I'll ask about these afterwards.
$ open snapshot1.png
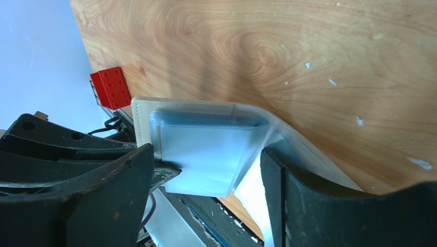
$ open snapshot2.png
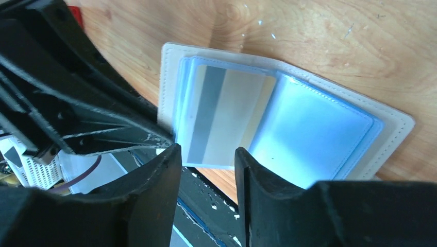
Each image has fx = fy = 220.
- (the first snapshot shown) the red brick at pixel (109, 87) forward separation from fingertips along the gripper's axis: 18 cm.
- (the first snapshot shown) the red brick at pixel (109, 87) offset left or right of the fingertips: 16 cm left.
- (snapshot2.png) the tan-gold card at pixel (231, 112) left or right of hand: Right.
